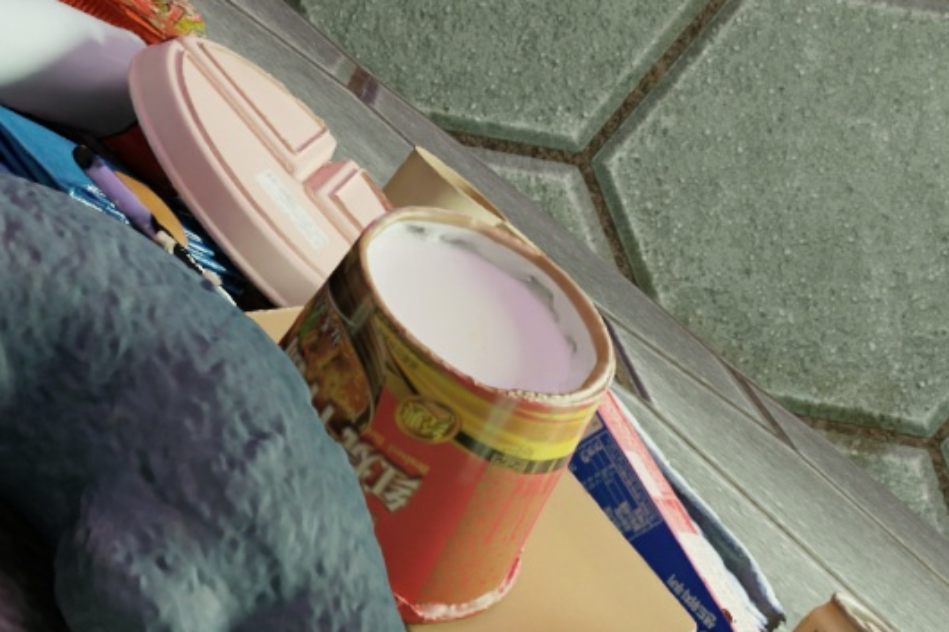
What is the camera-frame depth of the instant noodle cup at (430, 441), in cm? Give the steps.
Edges: (362, 234), (514, 580)
Actual size across the view ≈ 14.8 cm
Apparent size = √((514 - 362)² + (580 - 234)²) = 378 px
Focal length ≈ 1640 px
Depth = focal length · actual size / apparent size = 1640 · 14.8 / 378 = 64.2 cm
